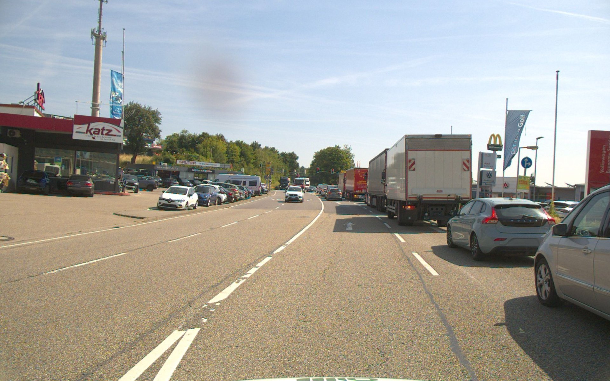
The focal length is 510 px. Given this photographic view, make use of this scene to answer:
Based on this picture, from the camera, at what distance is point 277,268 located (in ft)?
32.8

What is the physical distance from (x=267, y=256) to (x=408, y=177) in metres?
9.96

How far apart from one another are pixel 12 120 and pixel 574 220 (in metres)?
33.7

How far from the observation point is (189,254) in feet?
39.7

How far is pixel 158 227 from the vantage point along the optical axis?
66.5ft

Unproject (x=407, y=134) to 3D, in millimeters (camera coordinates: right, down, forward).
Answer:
(3867, -2002, 20434)

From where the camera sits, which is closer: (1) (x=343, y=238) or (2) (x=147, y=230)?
(1) (x=343, y=238)

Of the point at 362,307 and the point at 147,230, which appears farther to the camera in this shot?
the point at 147,230

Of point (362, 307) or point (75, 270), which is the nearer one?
point (362, 307)

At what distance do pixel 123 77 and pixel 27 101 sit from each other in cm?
711

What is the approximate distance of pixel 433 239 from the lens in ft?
54.2

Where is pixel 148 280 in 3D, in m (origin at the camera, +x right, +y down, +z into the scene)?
(-2.71, 1.49, 8.63)

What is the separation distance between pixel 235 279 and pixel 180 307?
2120 mm

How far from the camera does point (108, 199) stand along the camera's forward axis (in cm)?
3479

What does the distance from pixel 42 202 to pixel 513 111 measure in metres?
29.8

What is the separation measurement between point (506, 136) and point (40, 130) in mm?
30581

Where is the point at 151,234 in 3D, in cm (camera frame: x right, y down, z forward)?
(-545, 153, 1760)

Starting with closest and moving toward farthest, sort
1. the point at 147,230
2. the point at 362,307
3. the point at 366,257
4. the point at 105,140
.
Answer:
the point at 362,307, the point at 366,257, the point at 147,230, the point at 105,140

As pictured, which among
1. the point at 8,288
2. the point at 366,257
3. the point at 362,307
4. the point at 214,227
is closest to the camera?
the point at 362,307

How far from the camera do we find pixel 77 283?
8249mm

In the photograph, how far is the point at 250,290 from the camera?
7.78m

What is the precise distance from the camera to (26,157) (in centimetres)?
3689

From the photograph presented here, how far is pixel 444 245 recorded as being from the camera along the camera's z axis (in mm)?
14794
